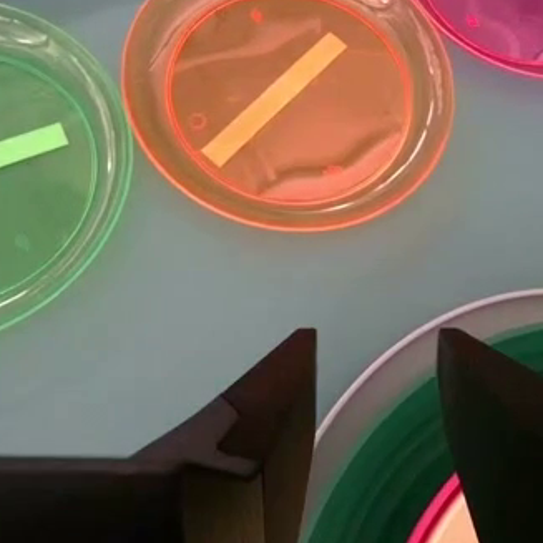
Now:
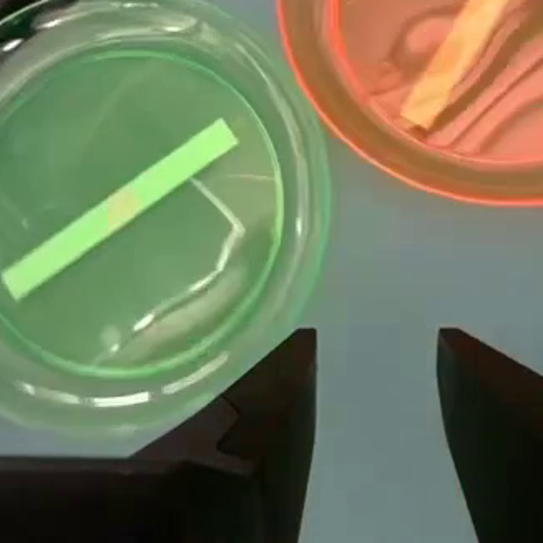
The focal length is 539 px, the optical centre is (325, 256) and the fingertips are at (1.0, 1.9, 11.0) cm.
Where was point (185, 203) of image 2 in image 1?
[7, 179]
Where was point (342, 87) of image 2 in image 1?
[162, 122]
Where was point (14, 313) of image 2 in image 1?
out of view
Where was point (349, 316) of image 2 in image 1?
[122, 297]
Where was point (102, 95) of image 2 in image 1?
out of view
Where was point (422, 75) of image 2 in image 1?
[223, 129]
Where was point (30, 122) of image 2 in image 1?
out of view
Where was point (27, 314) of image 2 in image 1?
out of view
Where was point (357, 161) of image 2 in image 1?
[160, 178]
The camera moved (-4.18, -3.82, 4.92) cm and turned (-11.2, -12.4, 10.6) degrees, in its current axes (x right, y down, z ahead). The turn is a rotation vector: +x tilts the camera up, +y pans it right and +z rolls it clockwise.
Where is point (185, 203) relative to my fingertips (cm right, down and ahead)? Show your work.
In image 1: (7, 179)
Lens distortion: small
Without the rotation = (7, 179) rotated by (11.2, 12.4, -10.6) degrees = (123, 128)
Disparity in y = 128 - 203 = -75 px
Pixels from centre = 128 - 256 = -128 px
Depth = (focal length * move down - pixels from centre * move ahead) / disparity = (539 * (-3.82) - (-128) * 4.92) / (-75) = (-2058.98 - (-629.76)) / (-75) = -1429.22 / (-75) = 19.1 cm
Right of the camera = (x - centre x) * depth / focal length = (185 - 325) * 19.1 / 539 = -5.0 cm
Down from the camera = (y - centre y) * depth / focal length = (203 - 256) * 19.1 / 539 = -1.9 cm
Offset = (right, down, depth) - fingertips = (-5.0, -1.9, 19.1) - (1.0, 1.9, 11.0) = (-6.0, -3.8, 8.1) cm
Would closing now pinch that exact spot? no
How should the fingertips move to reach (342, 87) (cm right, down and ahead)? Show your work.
In image 1: (162, 122)
Lens distortion: small
Without the rotation = (162, 122) rotated by (11.2, 12.4, -10.6) degrees = (245, 36)
Disparity in x = 245 - 342 = -97 px
Pixels from centre = 245 - 325 = -80 px
Depth = (focal length * move right - pixels from centre * move ahead) / disparity = (539 * (-4.18) - (-80) * 4.92) / (-97) = (-2253.02 - (-393.6)) / (-97) = -1859.42 / (-97) = 19.2 cm
Right of the camera = (x - centre x) * depth / focal length = (342 - 325) * 19.2 / 539 = 0.6 cm
Down from the camera = (y - centre y) * depth / focal length = (87 - 256) * 19.2 / 539 = -6.0 cm
Offset = (right, down, depth) - fingertips = (0.6, -6.0, 19.2) - (1.0, 1.9, 11.0) = (-0.4, -7.9, 8.2) cm
Would closing now pinch that exact spot? no
